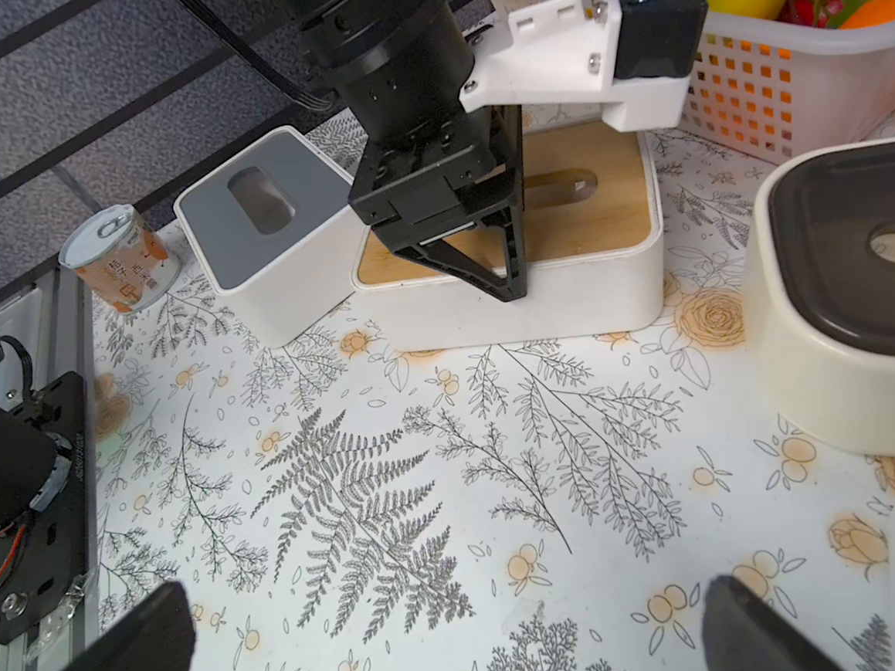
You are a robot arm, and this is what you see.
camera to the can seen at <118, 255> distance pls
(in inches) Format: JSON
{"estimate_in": 18.1}
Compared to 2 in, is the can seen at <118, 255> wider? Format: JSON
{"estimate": true}
